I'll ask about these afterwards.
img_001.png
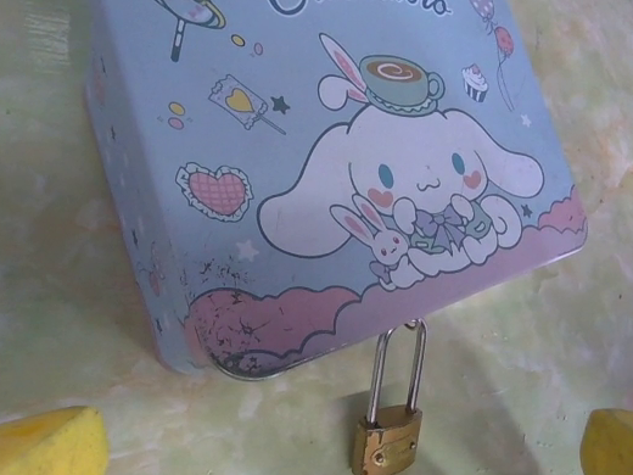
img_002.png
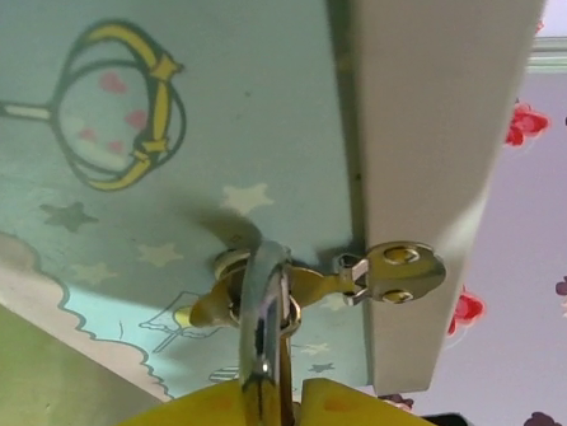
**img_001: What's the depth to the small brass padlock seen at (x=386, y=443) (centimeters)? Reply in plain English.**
Depth: 19.2 cm.

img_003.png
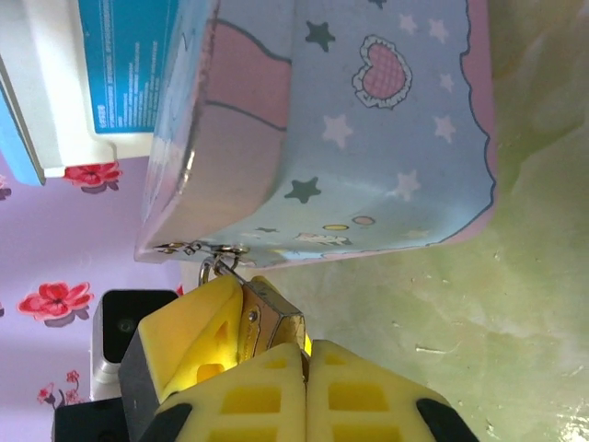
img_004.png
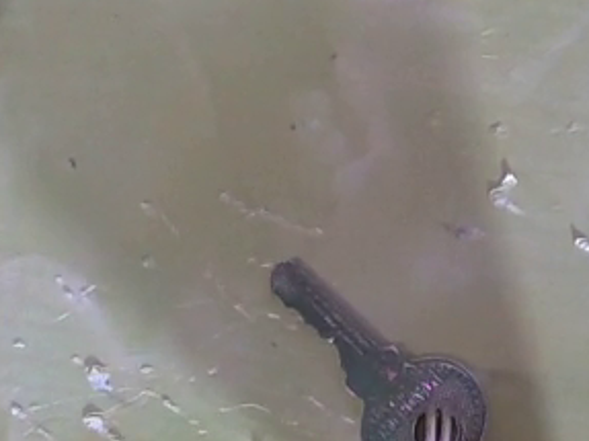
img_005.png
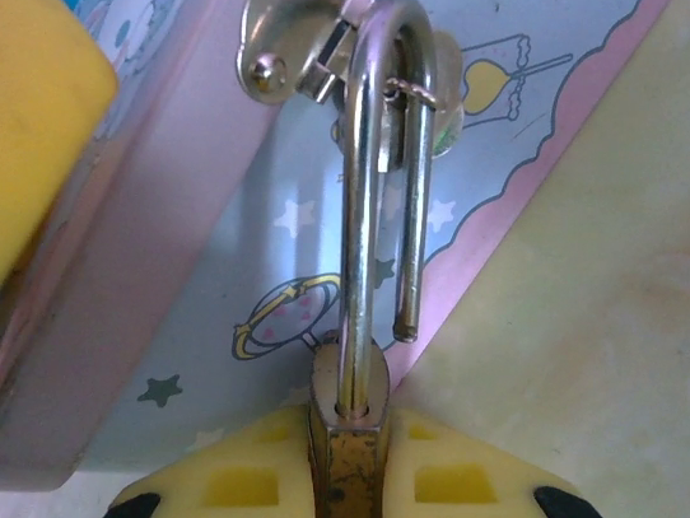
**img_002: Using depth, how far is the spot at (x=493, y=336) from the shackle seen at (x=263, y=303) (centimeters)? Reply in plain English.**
It comes to 60.7 cm.

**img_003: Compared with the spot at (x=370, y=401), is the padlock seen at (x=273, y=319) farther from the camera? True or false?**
true

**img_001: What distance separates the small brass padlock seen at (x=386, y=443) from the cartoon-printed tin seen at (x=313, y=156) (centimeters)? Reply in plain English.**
Around 12.2 cm, point to point.

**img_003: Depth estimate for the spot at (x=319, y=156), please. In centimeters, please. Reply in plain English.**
I'd say 8.0 cm.

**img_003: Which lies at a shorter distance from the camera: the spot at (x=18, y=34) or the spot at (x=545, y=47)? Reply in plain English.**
It's the spot at (x=545, y=47).

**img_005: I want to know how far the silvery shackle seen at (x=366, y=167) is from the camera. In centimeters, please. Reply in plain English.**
6.7 cm from the camera.

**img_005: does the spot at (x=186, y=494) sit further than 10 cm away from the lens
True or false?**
false

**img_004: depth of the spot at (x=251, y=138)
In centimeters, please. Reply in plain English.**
Somewhere near 11.1 cm.

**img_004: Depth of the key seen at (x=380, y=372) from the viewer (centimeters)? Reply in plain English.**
It's roughly 10.0 cm from the lens.

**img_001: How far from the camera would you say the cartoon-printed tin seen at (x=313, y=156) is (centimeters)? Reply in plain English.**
Somewhere near 14.4 cm.

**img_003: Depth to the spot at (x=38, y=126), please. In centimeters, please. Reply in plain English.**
I'd say 26.8 cm.

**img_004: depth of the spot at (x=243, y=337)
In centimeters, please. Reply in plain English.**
Somewhere near 10.8 cm.

